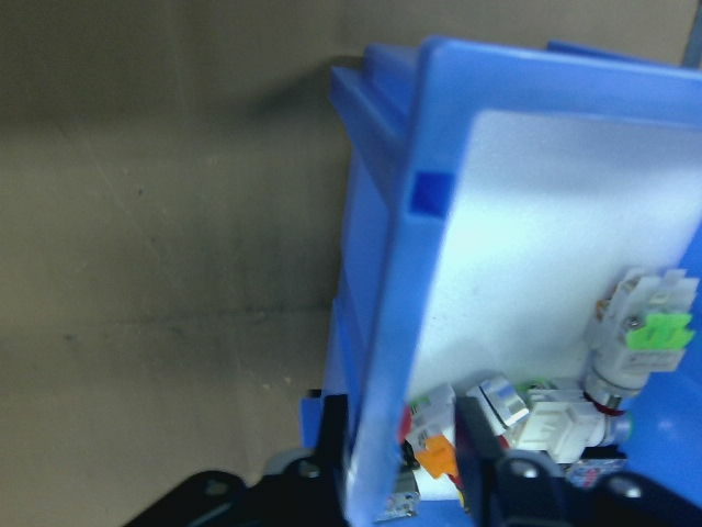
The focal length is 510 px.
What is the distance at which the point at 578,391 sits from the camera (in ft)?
0.978

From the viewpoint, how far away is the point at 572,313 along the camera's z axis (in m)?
0.284

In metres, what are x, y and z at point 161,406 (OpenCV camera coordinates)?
(-0.120, 0.089, 0.315)

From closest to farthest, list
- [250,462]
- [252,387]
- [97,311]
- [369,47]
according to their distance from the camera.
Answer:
[250,462] → [369,47] → [97,311] → [252,387]

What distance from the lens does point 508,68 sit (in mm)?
103

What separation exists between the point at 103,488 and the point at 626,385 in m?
0.336

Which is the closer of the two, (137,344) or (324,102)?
(324,102)

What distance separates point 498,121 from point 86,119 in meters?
0.187

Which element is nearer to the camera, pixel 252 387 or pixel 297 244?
pixel 297 244

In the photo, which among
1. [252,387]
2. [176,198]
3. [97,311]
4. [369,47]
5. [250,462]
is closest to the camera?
[250,462]

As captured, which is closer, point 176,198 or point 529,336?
point 176,198

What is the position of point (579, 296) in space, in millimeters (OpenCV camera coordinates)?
(123, 18, 279)

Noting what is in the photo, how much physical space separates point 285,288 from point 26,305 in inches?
5.46

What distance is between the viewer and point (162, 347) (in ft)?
0.967

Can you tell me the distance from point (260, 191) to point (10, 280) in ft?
0.461

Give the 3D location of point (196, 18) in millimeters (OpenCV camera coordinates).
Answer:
(-68, -106, 218)

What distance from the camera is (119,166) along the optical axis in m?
0.244

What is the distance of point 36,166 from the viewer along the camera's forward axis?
240 mm

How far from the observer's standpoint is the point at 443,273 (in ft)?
0.859

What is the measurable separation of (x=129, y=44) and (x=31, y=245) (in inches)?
4.53

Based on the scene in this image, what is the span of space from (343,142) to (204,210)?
0.079 metres

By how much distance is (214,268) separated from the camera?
0.901 ft

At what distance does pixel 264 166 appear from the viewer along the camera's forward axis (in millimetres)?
252
